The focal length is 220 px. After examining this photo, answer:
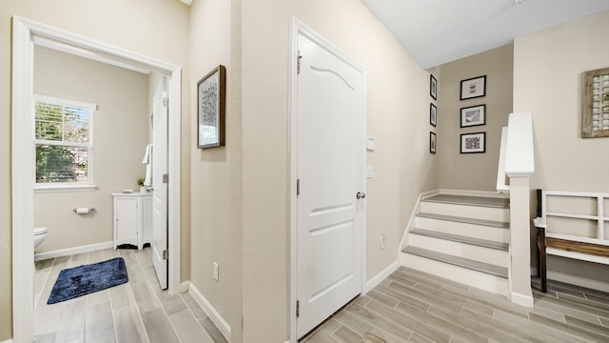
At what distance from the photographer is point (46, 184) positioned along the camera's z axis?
9.83 ft

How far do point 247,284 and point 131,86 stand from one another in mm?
3965

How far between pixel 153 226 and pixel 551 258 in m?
4.47

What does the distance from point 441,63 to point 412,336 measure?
135 inches

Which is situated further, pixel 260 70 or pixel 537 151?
pixel 537 151

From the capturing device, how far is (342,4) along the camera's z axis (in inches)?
73.1

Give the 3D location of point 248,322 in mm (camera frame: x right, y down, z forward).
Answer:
(-316, 856, 1258)

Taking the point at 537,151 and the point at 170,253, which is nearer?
the point at 170,253

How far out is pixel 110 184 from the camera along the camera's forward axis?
342 centimetres

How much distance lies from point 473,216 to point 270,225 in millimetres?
2814

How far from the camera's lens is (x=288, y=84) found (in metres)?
1.43

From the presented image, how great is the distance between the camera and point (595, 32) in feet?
7.27

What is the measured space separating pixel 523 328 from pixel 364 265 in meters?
1.20

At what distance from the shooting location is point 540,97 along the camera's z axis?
247 centimetres

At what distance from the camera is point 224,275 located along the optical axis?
1.60 metres

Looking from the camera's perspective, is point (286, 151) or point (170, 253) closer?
point (286, 151)

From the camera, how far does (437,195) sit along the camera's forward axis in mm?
3762

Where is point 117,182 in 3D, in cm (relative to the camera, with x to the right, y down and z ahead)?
(-293, 17, 348)

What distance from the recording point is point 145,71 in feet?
12.0

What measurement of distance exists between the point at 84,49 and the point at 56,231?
2.75m

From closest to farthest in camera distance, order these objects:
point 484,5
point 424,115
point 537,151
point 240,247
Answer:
point 240,247
point 484,5
point 537,151
point 424,115

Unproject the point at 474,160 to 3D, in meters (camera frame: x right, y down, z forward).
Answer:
(2.92, -0.19, 3.81)

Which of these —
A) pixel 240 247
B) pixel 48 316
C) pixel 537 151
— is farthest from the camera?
pixel 537 151
